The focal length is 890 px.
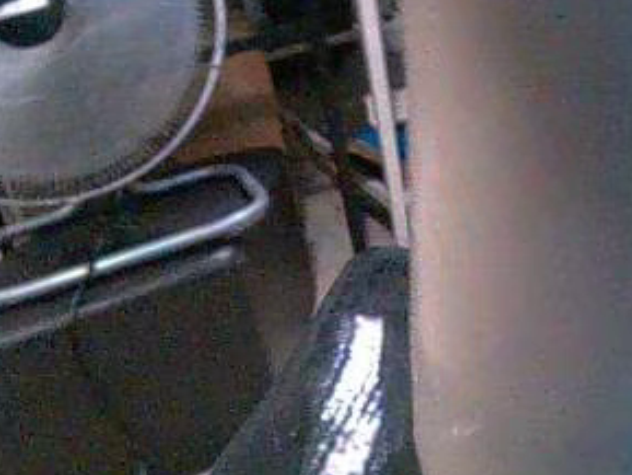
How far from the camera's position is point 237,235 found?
3.595 feet

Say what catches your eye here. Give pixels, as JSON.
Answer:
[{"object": "grey broom handle", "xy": [615, 121]}]

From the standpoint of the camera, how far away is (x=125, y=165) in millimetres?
1042

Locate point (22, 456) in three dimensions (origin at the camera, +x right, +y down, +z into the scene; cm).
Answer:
(-31.6, 23.9, 104.0)

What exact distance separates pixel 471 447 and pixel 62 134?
3.337 ft

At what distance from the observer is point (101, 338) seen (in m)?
1.02

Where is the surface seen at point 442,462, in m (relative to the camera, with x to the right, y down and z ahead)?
(0.009, 0.015, 0.061)

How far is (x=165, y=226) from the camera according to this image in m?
1.11

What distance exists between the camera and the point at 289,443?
0.203ft

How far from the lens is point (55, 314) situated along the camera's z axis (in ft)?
3.33

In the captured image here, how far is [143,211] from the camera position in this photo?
45.69 inches

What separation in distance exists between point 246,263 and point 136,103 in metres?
0.22

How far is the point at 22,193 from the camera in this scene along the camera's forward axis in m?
1.03
